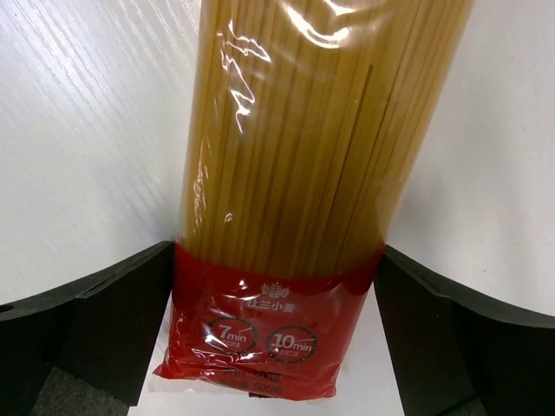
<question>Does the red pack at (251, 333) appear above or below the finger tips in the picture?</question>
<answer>below</answer>
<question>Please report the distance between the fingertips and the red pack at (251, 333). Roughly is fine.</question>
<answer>approx 4 centimetres</answer>
